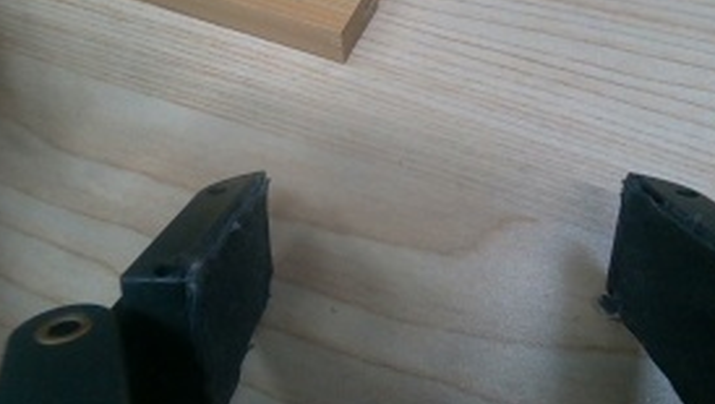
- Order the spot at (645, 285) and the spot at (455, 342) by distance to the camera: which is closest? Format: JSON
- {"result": "spot at (645, 285)"}
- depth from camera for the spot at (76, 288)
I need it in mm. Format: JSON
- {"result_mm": 111}
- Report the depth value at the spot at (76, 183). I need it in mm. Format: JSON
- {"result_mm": 122}
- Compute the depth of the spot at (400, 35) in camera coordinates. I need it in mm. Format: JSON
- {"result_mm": 138}
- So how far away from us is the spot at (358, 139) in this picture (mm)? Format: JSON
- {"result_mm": 124}
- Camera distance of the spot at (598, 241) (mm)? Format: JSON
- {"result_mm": 110}
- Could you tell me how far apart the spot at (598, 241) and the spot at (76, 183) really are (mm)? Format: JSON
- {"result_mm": 108}
